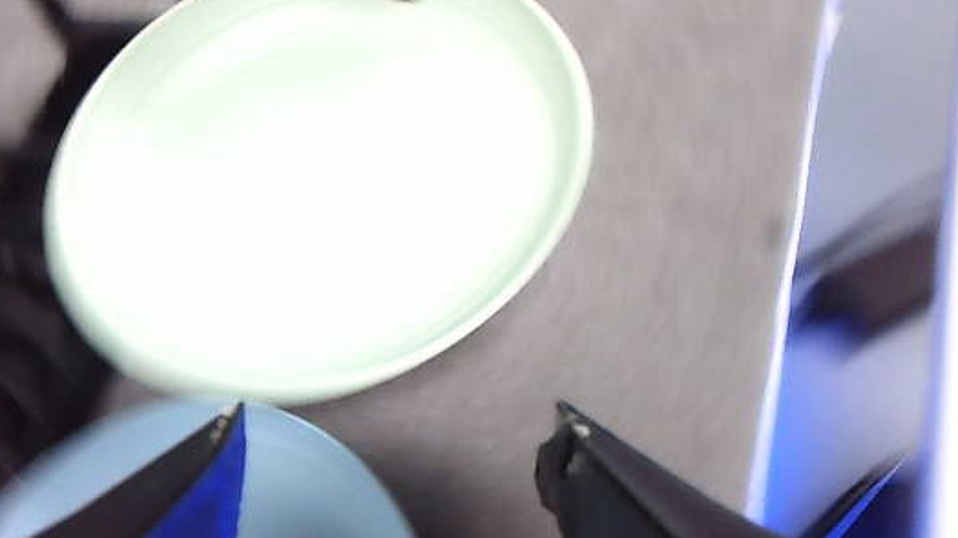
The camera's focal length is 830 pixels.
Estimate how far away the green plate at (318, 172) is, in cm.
32.5
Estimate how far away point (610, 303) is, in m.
0.321
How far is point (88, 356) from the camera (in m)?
0.354
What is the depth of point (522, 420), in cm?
31.1
